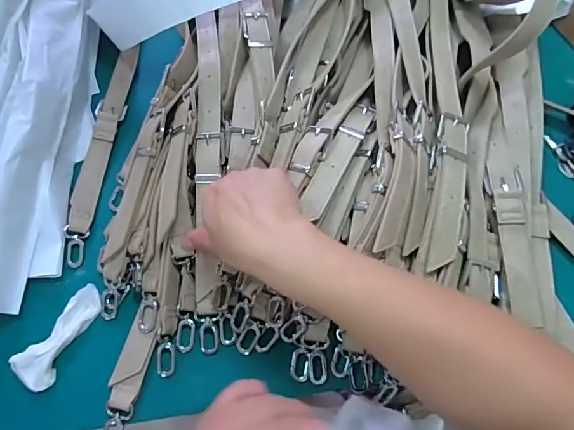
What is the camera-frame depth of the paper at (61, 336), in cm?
39.8
